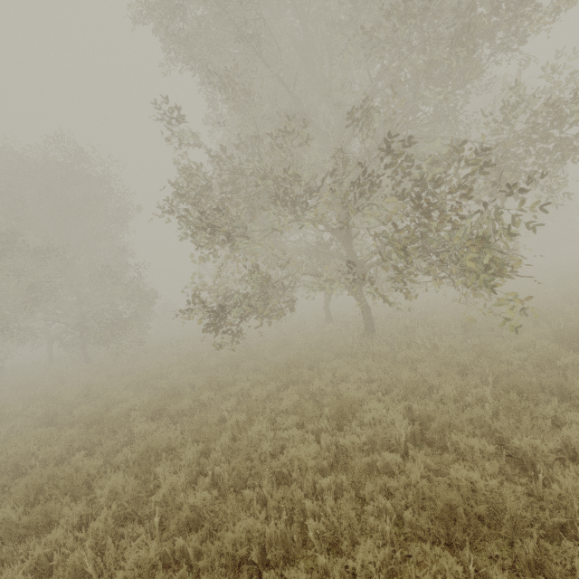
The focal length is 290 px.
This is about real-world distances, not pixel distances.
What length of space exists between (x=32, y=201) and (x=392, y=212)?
22.0m

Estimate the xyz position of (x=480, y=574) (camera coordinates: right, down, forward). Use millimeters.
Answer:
(1926, 2864, 2914)

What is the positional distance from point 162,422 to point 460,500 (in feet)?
23.4

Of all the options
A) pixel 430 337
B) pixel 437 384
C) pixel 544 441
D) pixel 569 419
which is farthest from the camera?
pixel 430 337

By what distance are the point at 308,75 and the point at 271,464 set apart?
1380 cm

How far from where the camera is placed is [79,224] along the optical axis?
19.5 m

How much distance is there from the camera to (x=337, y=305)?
25.1 m

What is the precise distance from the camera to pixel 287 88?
34.6 feet

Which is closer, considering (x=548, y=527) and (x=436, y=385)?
(x=548, y=527)

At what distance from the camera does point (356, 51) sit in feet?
30.8

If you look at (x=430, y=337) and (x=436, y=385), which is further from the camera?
(x=430, y=337)

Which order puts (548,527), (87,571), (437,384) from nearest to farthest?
(548,527) → (87,571) → (437,384)

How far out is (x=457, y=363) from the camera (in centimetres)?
822

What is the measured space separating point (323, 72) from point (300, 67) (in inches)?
148

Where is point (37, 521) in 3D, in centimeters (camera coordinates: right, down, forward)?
(-391, 360, 450)

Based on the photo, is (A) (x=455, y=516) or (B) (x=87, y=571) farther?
(B) (x=87, y=571)

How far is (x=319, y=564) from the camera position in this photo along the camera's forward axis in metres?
3.25

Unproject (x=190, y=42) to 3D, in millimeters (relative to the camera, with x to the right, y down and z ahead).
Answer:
(-3403, -8500, 9945)

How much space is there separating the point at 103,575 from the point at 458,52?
39.3 feet

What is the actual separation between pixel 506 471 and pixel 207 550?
4.08m

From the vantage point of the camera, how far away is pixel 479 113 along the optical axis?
77.7 feet

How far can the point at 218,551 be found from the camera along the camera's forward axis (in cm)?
338

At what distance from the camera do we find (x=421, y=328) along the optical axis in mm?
11281
